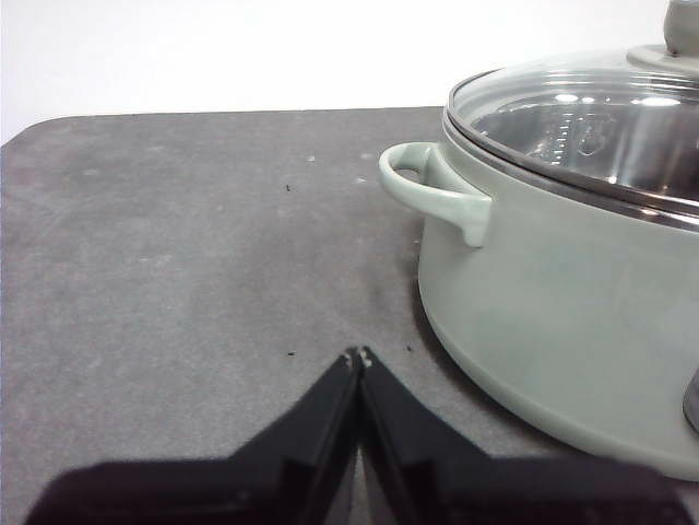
**Tell me the distance from the viewpoint to the spot at pixel <12, 341>.
A. 31.2 cm B. 61.8 cm**
A. 31.2 cm

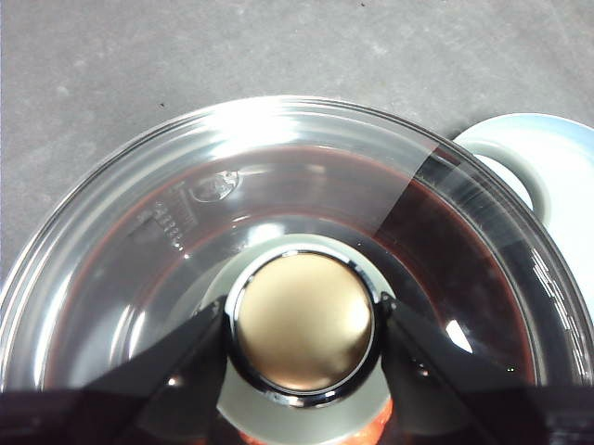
**Tell me the distance from the viewpoint to the spot at pixel <28, 104>.
A. 63.0 cm B. 36.8 cm C. 107.9 cm**
B. 36.8 cm

